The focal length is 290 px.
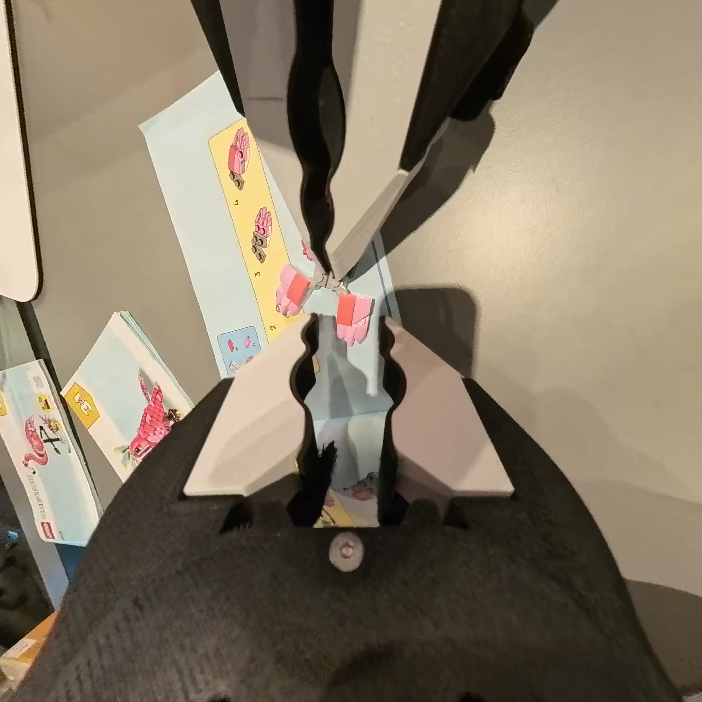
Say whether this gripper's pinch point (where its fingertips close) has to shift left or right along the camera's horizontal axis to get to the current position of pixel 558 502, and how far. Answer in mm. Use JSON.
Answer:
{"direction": "right", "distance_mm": 43}

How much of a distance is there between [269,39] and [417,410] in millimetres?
109

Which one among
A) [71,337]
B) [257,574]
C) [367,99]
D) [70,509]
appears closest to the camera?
[257,574]

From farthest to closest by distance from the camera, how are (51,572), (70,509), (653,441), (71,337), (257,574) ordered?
(51,572)
(70,509)
(71,337)
(653,441)
(257,574)

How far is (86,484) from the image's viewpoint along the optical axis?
282 mm

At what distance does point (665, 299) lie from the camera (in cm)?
11.7

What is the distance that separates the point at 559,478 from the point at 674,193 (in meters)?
0.122

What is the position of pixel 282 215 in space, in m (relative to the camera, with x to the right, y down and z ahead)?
(-0.037, -0.074, 0.161)

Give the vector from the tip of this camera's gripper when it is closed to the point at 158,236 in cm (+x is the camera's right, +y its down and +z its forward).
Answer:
(-12.6, -5.9, 4.0)

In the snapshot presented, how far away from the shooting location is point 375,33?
67mm

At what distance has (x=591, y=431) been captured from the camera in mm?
135

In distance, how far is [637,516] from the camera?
0.137 metres

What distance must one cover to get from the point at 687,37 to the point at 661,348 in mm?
108

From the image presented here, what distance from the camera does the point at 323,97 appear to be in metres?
0.105

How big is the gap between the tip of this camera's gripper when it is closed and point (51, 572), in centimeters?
50.7

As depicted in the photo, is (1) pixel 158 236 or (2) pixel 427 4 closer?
(2) pixel 427 4

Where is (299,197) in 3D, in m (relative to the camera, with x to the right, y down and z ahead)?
(-0.019, -0.057, 0.110)

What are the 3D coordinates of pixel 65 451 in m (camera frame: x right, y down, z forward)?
(-0.274, 0.096, 0.283)

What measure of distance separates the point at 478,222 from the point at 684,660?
23.4 cm

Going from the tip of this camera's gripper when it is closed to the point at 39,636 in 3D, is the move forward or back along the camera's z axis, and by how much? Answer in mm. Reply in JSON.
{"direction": "forward", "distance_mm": 166}

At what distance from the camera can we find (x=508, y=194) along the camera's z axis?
12.6cm

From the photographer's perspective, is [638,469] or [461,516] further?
[638,469]

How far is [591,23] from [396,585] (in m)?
0.185

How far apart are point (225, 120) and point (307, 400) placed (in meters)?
0.163

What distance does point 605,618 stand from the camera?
46mm

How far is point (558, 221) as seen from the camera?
12.2 centimetres

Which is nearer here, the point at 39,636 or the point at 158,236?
the point at 158,236
